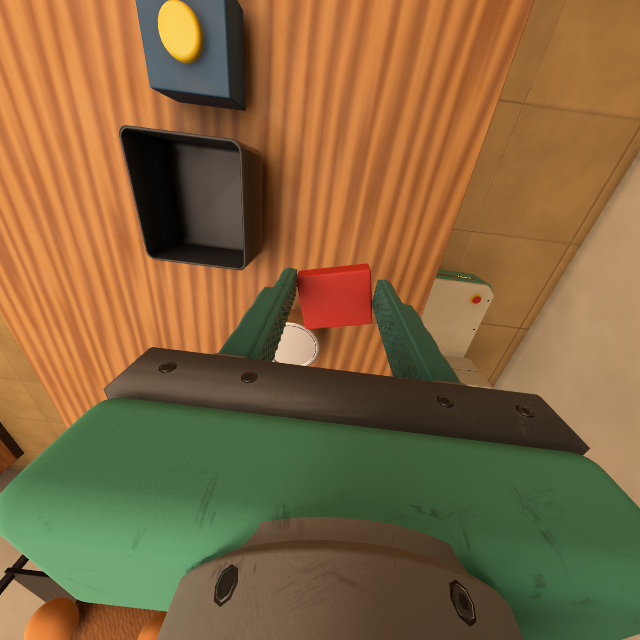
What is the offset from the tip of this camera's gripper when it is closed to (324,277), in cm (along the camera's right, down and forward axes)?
(-0.9, -0.7, -1.0)

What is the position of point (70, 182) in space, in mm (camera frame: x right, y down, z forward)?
(-338, -186, 334)

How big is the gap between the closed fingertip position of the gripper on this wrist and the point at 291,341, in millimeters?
187

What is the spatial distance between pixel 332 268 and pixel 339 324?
0.049 metres

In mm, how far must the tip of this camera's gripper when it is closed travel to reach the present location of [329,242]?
169

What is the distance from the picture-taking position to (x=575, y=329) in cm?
110.4

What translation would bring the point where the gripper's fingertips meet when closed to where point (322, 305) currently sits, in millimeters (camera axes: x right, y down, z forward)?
(-11, 15, 2)

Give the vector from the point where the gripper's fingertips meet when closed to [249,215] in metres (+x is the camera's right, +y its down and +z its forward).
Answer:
(-0.094, -0.093, 0.077)

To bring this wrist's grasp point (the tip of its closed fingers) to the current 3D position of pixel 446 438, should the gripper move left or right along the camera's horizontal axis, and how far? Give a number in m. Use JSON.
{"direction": "right", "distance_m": 0.019}

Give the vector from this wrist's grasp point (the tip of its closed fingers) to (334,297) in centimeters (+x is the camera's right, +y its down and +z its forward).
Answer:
(-0.1, 0.9, -0.2)

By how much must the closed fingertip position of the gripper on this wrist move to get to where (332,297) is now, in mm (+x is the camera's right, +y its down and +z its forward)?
(-3, 9, -2)

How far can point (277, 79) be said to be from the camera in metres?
0.272

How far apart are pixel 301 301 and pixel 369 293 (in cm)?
5.6

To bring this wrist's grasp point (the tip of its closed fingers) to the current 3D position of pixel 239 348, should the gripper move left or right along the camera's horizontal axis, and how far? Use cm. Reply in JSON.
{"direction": "left", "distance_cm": 4.6}

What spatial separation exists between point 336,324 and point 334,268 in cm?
4.8

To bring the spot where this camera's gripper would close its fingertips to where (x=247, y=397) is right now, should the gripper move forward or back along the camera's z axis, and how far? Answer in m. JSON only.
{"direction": "back", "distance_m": 0.140}

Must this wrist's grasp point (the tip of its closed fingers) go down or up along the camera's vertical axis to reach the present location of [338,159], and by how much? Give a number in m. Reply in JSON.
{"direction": "up", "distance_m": 0.171}

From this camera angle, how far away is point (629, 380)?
0.895 metres

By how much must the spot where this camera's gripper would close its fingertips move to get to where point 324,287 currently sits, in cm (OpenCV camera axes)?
(-0.9, 0.1, -0.6)

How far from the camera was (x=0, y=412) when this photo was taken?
6.415 feet
